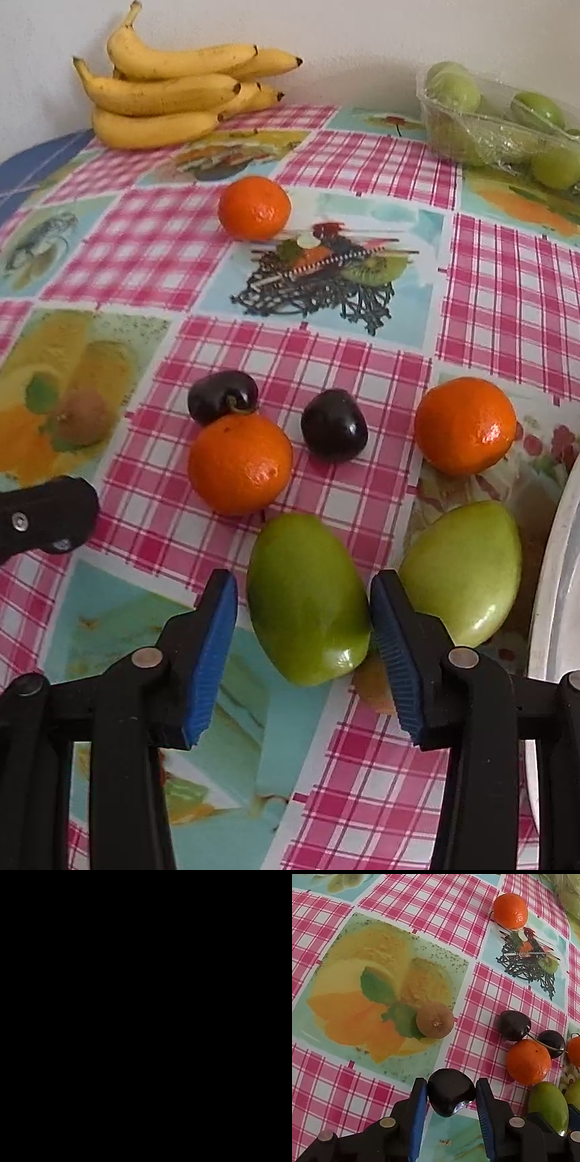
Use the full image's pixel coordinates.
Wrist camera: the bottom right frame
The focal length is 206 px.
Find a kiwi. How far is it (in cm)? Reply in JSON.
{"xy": [434, 1021], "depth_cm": 13.0}
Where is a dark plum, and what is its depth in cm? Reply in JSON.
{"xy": [451, 1096], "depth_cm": 11.3}
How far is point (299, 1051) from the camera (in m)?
0.114
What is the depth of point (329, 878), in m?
0.140
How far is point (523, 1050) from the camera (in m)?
0.148
